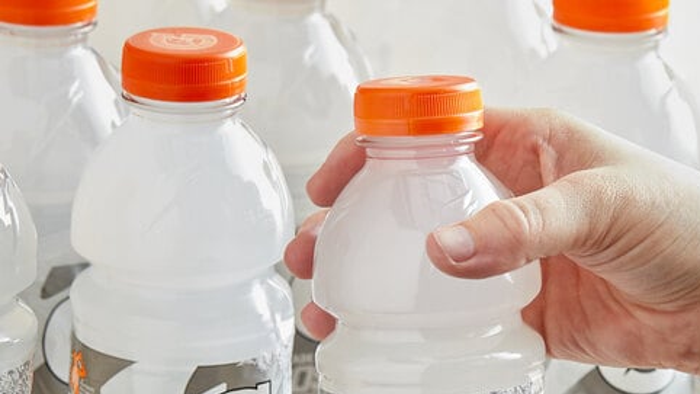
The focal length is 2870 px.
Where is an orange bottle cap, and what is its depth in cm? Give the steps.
Pixel: (418, 106)
Edge pixels: (355, 109), (482, 103)
Size in the image = √((482 − 355)² + (109 − 103)²) = 127 px
Physical size ≈ 4.0 cm
Distance = focal length × physical size ÷ size in the image = 2870 × 4.0 ÷ 127 = 90.4 cm
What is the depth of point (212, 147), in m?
0.95
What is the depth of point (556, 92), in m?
1.05
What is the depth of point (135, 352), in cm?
94.6
